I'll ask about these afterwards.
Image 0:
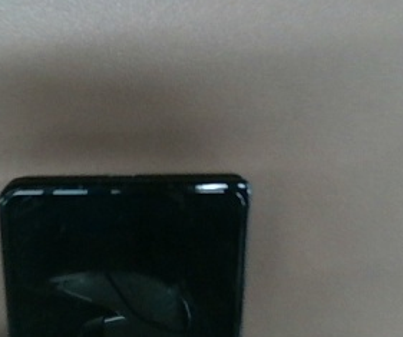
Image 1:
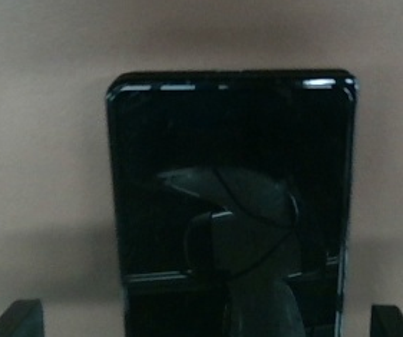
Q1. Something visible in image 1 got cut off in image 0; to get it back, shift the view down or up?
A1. Down.

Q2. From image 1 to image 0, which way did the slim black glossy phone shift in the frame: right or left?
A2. Left.

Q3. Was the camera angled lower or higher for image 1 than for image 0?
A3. Lower.

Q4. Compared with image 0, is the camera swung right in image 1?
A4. No.

